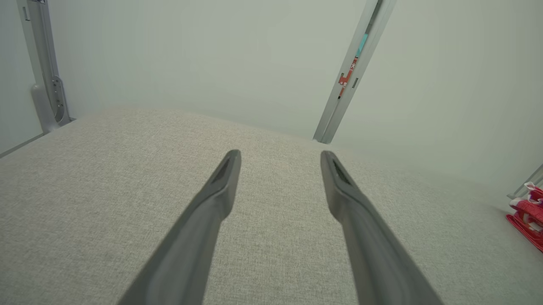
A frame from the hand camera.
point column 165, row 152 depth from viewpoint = 31 centimetres
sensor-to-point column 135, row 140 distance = 32 centimetres
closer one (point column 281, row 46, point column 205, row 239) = point column 205, row 239
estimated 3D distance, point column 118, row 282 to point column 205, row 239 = 16 centimetres
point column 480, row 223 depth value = 36 centimetres
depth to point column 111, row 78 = 72 centimetres
